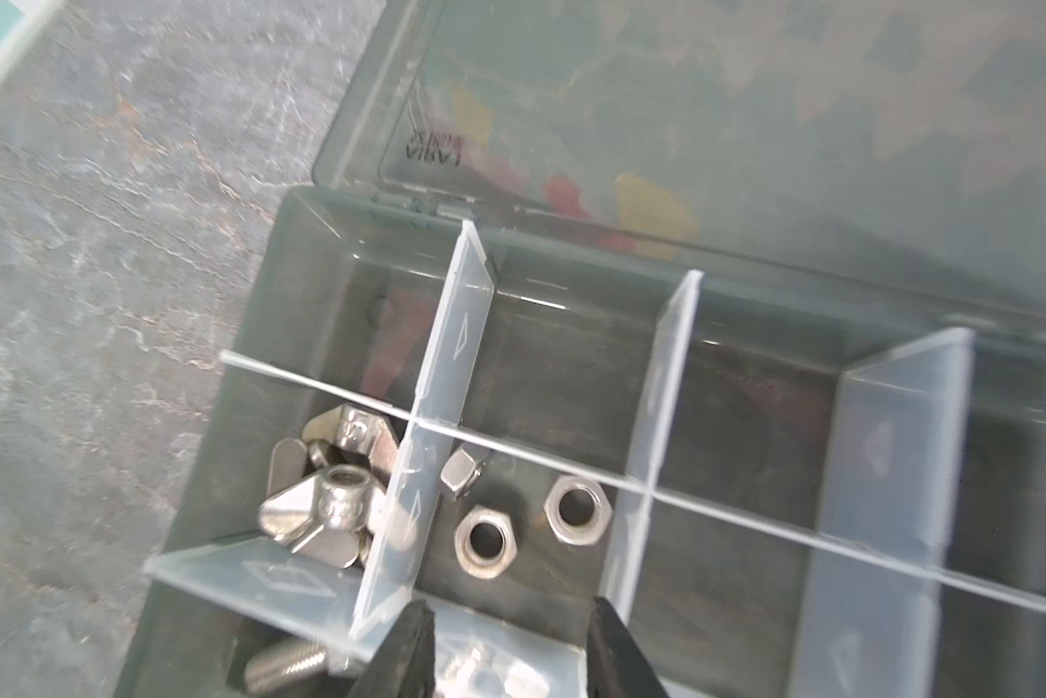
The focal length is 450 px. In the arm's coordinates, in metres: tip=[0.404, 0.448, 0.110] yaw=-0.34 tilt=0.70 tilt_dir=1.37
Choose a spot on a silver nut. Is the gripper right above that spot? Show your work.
Silver nut: at (482, 534)
Going straight down, the gripper lands at: (530, 562)
Error right in the image ≈ -0.019 m
Error up in the image ≈ 0.010 m
Image right, in the arm's axes = (cos(yaw), sin(yaw)) = (cos(-0.34), sin(-0.34)) = (0.943, -0.333)
Image up, in the arm's axes = (-sin(yaw), cos(yaw)) = (0.333, 0.943)
Move = error right × image right + error up × image up = -0.019 × (0.943, -0.333) + 0.010 × (0.333, 0.943) = (-0.015, 0.016) m
Target = tip + move = (0.404, 0.448) + (-0.015, 0.016) = (0.389, 0.464) m
Length of the move = √((-0.015)² + 0.016²) = 0.022 m
Lined up (within 0.02 m)? 0.022 ≥ 0.02, so no
